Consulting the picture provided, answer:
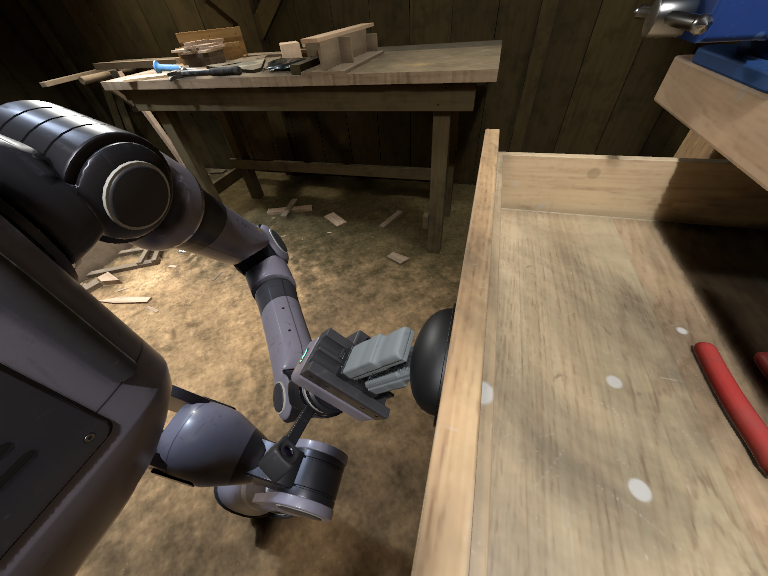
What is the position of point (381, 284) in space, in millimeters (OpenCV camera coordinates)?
(-12, -17, 1372)

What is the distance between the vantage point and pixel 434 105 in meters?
1.020

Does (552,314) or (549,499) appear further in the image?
(552,314)

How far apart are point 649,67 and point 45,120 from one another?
2.113 meters

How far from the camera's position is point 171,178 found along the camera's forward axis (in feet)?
0.886

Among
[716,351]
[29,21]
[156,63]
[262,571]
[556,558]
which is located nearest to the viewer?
[556,558]

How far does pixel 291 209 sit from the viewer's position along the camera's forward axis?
1.900m

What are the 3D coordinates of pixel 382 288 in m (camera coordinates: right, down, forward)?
(-0.007, 0.002, 1.353)

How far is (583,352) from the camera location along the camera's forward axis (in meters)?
0.259

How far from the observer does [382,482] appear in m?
0.811

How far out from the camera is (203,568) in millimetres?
712

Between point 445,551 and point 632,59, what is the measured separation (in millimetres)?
2081

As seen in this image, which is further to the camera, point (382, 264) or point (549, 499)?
point (382, 264)

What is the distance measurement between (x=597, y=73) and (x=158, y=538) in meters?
2.484

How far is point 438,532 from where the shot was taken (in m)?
0.100

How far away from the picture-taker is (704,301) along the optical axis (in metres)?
0.288

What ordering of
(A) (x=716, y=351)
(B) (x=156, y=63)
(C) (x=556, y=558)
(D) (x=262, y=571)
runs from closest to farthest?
(C) (x=556, y=558) < (A) (x=716, y=351) < (D) (x=262, y=571) < (B) (x=156, y=63)

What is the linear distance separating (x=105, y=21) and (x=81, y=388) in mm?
3068

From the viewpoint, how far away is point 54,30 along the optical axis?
6.882ft

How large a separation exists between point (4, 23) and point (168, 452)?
372.3cm

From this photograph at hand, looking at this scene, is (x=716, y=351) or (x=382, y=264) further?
(x=382, y=264)

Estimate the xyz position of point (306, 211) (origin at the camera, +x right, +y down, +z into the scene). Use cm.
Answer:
(-51.2, -50.5, 191.0)

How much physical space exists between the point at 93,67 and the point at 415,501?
3.534 metres
